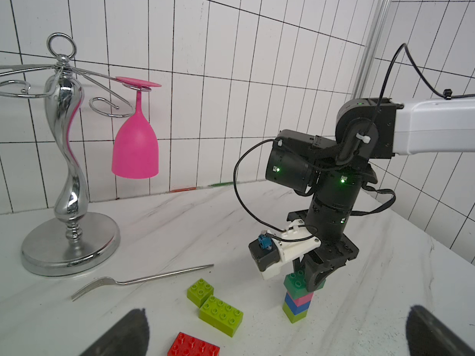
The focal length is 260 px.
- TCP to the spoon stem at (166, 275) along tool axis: 27 cm.
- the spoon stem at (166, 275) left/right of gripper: Left.
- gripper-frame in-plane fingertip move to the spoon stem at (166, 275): 19 cm to the left, 27 cm down.
